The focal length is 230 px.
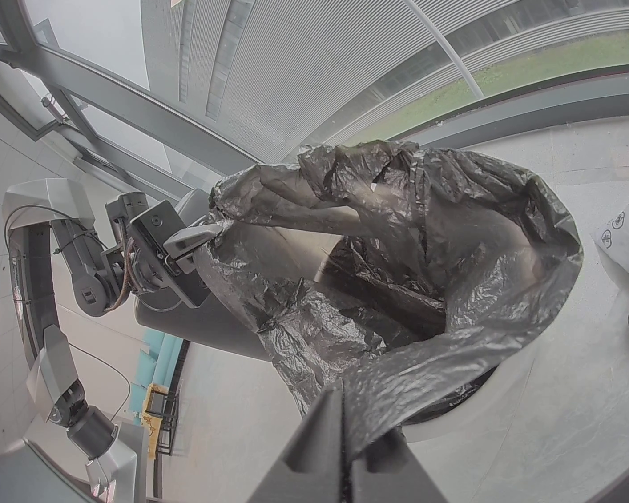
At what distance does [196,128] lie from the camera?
1.030 m

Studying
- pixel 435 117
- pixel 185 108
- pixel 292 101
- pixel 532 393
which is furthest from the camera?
pixel 185 108

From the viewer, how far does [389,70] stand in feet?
1.512

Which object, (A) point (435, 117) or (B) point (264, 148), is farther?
(B) point (264, 148)

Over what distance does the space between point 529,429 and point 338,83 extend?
2.702 ft

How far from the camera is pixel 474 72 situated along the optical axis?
352mm

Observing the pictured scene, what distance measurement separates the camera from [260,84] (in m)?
0.675

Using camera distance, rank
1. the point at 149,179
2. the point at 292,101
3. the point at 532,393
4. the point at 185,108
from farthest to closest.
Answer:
the point at 149,179 > the point at 185,108 > the point at 292,101 > the point at 532,393

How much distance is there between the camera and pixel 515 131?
13.55 inches

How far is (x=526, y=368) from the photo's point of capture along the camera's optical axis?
204mm

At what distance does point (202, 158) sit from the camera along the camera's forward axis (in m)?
1.055

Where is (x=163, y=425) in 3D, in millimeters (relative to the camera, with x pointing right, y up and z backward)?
(-2141, -2301, -2381)

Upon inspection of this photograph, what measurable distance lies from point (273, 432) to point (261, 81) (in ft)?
3.660

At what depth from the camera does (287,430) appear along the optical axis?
1.815 ft

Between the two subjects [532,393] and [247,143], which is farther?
[247,143]

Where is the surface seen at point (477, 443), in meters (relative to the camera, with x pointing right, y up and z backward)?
(0.215, -0.263, -0.206)

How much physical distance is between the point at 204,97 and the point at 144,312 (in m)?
0.890

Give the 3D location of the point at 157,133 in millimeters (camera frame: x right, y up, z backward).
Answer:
(-772, 571, -952)

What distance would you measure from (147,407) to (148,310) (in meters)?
3.292

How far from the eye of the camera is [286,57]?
1.770 feet

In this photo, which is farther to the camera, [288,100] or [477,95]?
[288,100]

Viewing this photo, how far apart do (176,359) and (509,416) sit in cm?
418.8

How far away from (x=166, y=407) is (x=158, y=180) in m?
2.907
